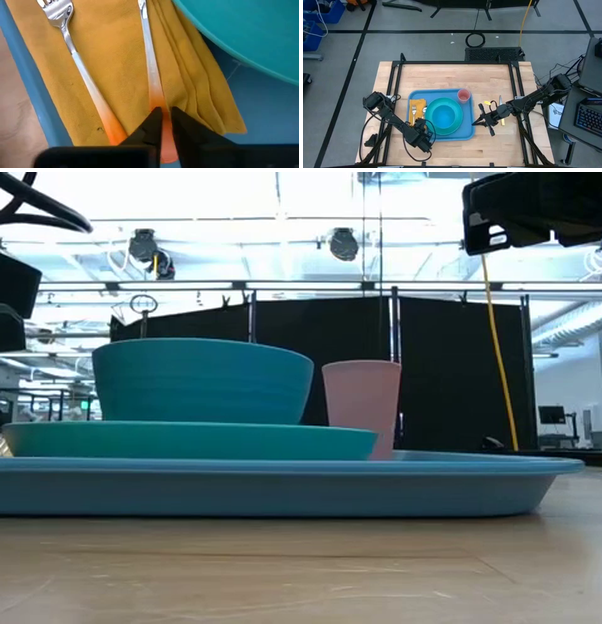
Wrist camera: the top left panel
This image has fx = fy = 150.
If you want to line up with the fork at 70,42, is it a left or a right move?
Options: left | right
left
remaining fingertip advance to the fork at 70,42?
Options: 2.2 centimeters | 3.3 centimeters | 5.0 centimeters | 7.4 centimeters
3.3 centimeters
